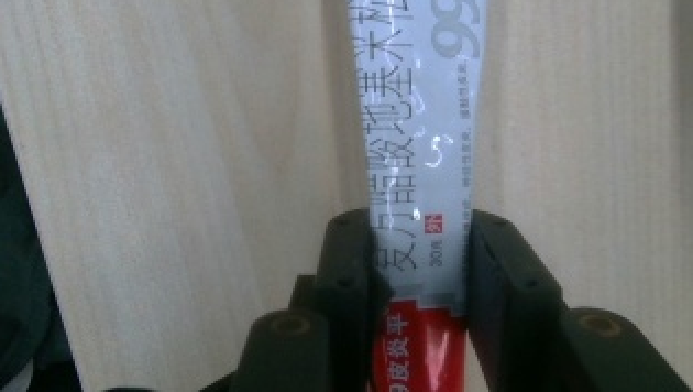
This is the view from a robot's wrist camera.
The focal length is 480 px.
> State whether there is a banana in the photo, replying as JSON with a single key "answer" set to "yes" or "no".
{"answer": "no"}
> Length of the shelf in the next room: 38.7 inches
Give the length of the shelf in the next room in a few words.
38.7 inches
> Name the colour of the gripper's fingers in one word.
Black
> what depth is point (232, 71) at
4.1 inches
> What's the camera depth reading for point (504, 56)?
4.0 inches
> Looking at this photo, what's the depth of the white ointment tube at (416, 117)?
2.9 inches
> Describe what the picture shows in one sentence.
A dark gripper holds a white and red tube printed with Chinese characters above a pale wood-grain surface.
